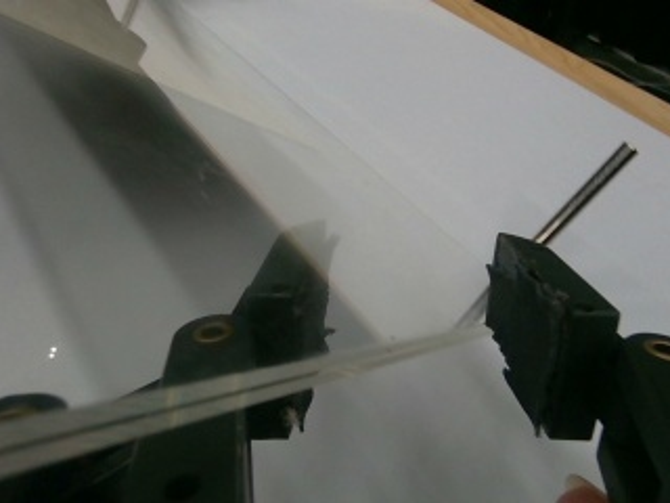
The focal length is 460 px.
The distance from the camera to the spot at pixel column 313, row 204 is 7.9 inches.
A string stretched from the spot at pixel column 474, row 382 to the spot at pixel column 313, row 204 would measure 3.9 inches.
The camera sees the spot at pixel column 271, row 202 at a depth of 7.9 inches.
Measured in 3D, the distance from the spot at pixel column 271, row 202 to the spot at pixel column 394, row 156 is 2.8 inches.
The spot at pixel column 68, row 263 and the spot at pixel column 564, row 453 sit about 7.2 inches from each other.
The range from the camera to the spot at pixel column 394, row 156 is 9.0 inches.
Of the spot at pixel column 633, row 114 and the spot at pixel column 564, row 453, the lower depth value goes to the spot at pixel column 564, row 453.
